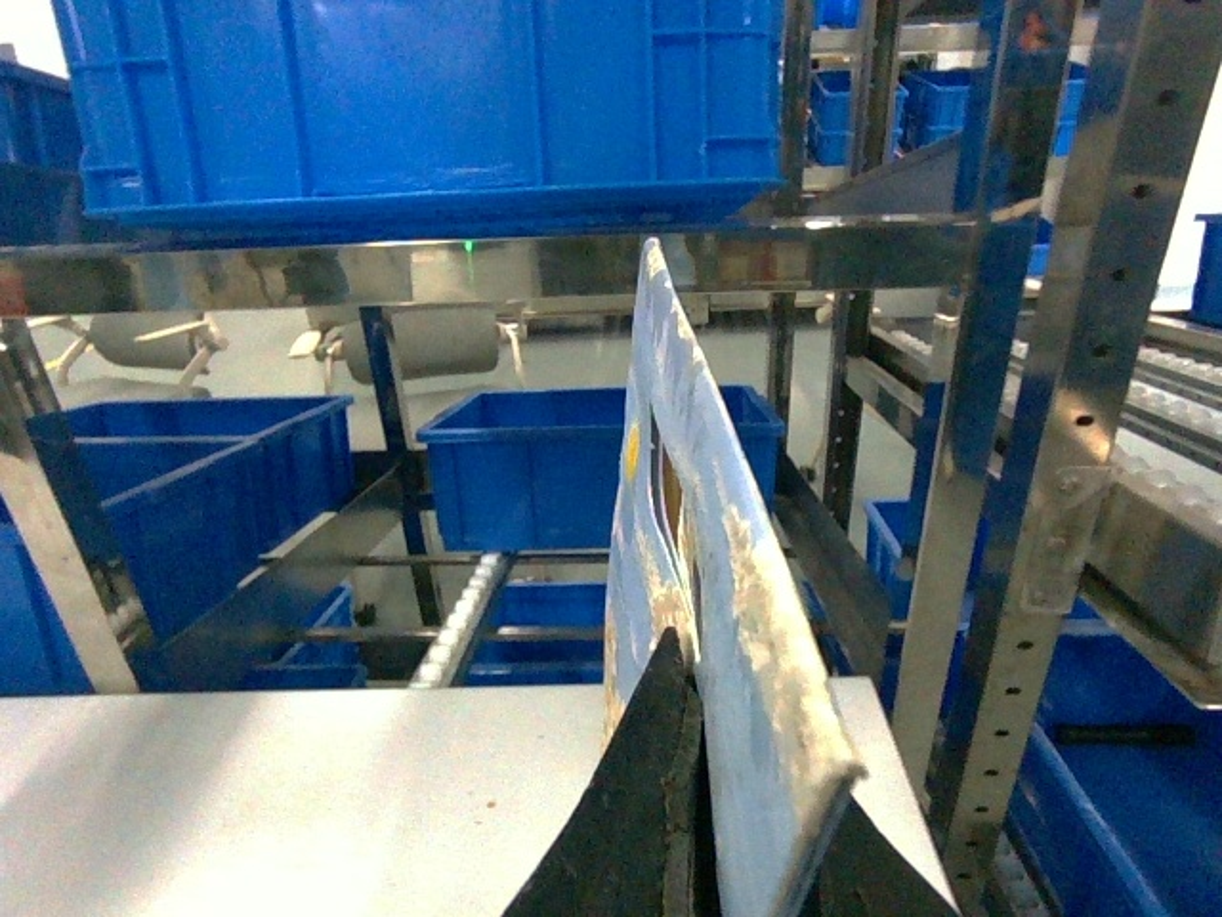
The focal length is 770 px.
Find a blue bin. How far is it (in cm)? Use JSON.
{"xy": [489, 115], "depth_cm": 42.0}
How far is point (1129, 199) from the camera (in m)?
0.457
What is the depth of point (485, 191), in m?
0.421
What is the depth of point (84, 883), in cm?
47.3
